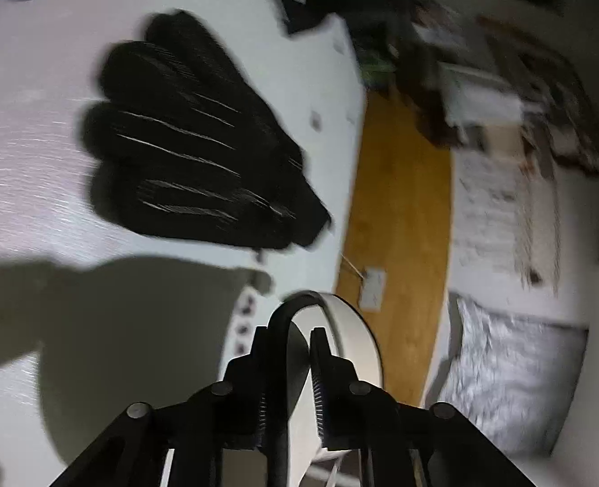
1. If I'm looking through this camera, how far away is the glove @ (x=197, y=154)?
A. 5.3 in B. 9.5 in
A. 5.3 in
2. What depth does the camera see point (x=143, y=70) at?
A. 7.4 in B. 13.8 in C. 25.5 in D. 4.0 in
D. 4.0 in
3. distance camera point (x=366, y=123)
A. 97.8 in B. 50.4 in
B. 50.4 in
4. Has point (x=471, y=251) got more than 70 in of space between it and the camera?
A. No B. Yes
A. No
5. distance camera point (x=245, y=260)
A. 1.2 in B. 2.4 in C. 9.9 in D. 4.9 in
C. 9.9 in
6. From where the camera sits, does point (x=290, y=230) lie nearer than point (x=213, y=147)?
A. No B. Yes
A. No
